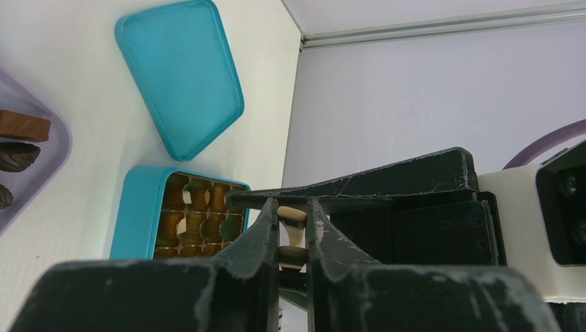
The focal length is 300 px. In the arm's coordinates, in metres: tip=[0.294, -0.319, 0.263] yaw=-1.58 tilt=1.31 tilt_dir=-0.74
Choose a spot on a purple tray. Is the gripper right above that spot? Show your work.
Purple tray: at (25, 182)
Spot straight below the gripper: (247, 200)
Error right in the picture ≈ 0.008 m, after correcting for the viewing angle (in raw pixels, the point is left of the landing spot)
Error up in the picture ≈ -0.002 m
Picture right, in the arm's axes = (cos(yaw), sin(yaw)) = (cos(-1.58), sin(-1.58)) = (-0.009, -1.000)
Picture up, in the arm's axes = (-sin(yaw), cos(yaw)) = (1.000, -0.009)
Move = error right · picture right + error up · picture up = 0.008 · (-0.009, -1.000) + (-0.002) · (1.000, -0.009) = (-0.002, -0.008) m
New position = tip + move = (0.294, -0.319) + (-0.002, -0.008) = (0.292, -0.327) m
Distance to move = √((-0.002)² + (-0.008)²) = 0.008 m
Lined up (within 0.02 m)? 0.008 < 0.02, so yes
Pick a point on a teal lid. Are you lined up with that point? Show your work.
Teal lid: at (169, 36)
Spot straight below the gripper: (247, 200)
Error right in the picture ≈ 0.167 m, after correcting for the viewing angle (in raw pixels, the point is left of the landing spot)
Error up in the picture ≈ 0.168 m
Picture right, in the arm's axes = (cos(yaw), sin(yaw)) = (cos(-1.58), sin(-1.58)) = (-0.009, -1.000)
Picture up, in the arm's axes = (-sin(yaw), cos(yaw)) = (1.000, -0.009)
Move = error right · picture right + error up · picture up = 0.167 · (-0.009, -1.000) + 0.168 · (1.000, -0.009) = (0.166, -0.169) m
New position = tip + move = (0.294, -0.319) + (0.166, -0.169) = (0.460, -0.488) m
Distance to move = √(0.166² + (-0.169)²) = 0.237 m
Lined up (within 0.02 m)? 0.237 ≥ 0.02, so no
